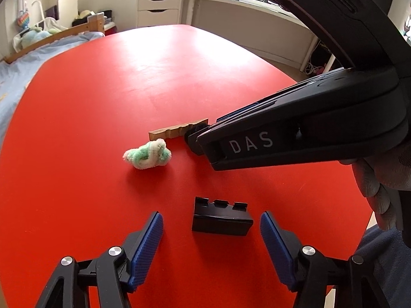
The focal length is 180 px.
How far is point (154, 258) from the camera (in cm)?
11.0
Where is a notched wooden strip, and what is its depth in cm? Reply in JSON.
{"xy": [175, 132], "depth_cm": 16.9}
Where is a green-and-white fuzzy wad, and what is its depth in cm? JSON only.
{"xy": [149, 158], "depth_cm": 13.7}
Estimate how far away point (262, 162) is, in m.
0.088
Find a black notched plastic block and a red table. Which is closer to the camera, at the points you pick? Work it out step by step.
Black notched plastic block: at (222, 218), depth ~ 11.6 cm
Red table: at (99, 95), depth ~ 19.9 cm
Compare the depths: 11.6 < 19.9
Closer to the camera: black notched plastic block
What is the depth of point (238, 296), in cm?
10.2
